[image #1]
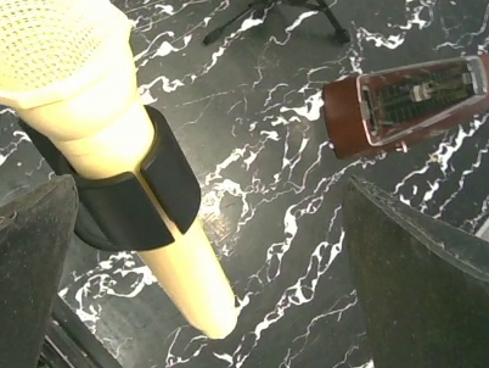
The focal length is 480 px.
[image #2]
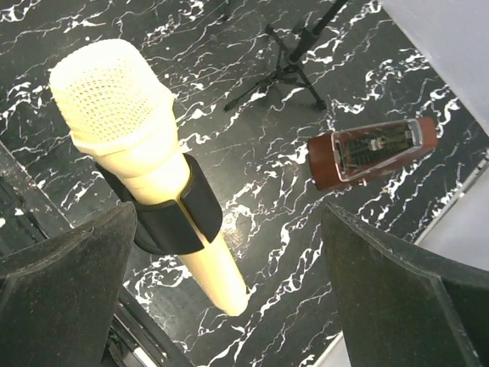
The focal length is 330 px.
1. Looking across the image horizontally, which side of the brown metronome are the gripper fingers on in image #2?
left
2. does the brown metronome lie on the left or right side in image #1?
right
